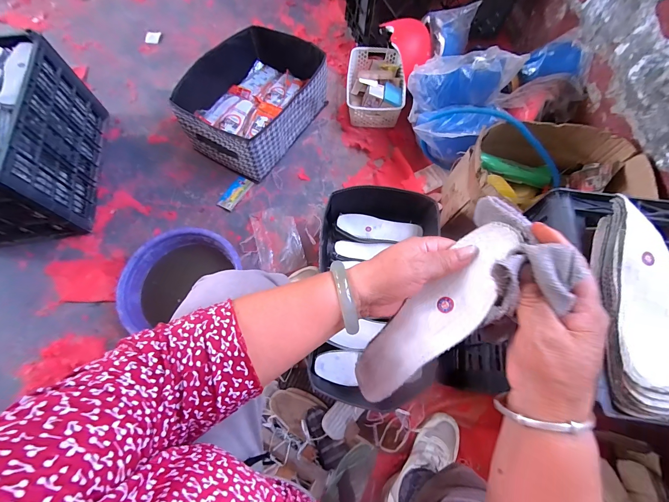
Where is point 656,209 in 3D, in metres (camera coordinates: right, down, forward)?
(0.430, -0.056, 0.393)

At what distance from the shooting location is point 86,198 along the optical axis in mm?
912

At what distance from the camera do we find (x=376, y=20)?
104.2 cm

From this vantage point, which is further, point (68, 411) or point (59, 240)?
point (59, 240)

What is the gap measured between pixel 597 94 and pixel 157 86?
4.648 ft

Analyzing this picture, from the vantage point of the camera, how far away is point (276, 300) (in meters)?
0.277

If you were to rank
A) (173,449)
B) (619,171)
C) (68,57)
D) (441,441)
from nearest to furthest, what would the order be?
(173,449) → (441,441) → (619,171) → (68,57)

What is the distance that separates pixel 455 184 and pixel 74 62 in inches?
60.03

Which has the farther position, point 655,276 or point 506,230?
point 655,276

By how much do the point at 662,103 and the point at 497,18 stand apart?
0.784 m

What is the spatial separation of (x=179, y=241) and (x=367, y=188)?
521 millimetres

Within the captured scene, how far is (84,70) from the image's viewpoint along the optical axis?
1.088 metres

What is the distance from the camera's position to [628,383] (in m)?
0.298

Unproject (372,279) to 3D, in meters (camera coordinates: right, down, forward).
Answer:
(0.035, 0.026, 0.273)

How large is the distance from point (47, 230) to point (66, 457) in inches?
38.15

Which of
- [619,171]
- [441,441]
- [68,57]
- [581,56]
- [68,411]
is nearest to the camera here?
[68,411]

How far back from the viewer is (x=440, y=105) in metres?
0.827

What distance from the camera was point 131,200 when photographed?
0.909m

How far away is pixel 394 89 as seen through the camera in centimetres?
102.8

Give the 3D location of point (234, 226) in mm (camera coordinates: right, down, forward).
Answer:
(-305, -76, 895)

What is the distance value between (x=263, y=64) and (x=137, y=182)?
0.605 metres

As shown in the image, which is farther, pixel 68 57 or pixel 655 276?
pixel 68 57

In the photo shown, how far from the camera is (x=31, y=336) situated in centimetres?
78.3
